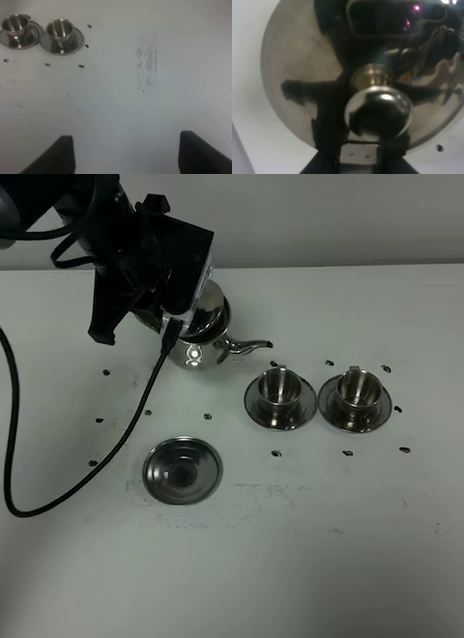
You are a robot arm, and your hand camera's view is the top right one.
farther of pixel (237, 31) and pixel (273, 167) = pixel (273, 167)
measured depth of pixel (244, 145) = 351 millimetres
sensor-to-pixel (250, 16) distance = 287 millimetres
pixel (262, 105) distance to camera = 320 millimetres
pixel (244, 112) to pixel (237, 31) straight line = 118 millimetres
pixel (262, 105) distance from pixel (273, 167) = 102 millimetres
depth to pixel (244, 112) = 333 millimetres
